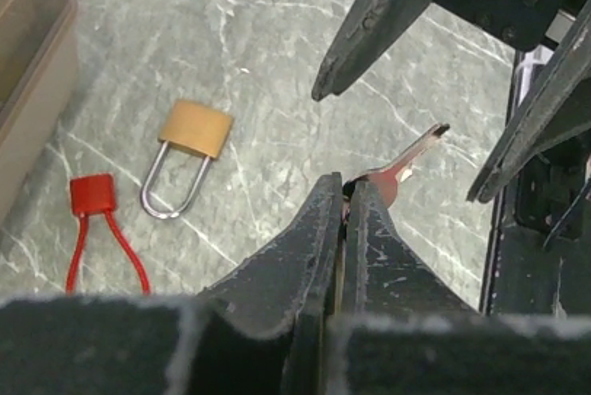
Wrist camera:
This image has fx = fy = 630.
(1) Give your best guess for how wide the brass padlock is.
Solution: 5 cm
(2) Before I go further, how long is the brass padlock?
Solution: 11 cm
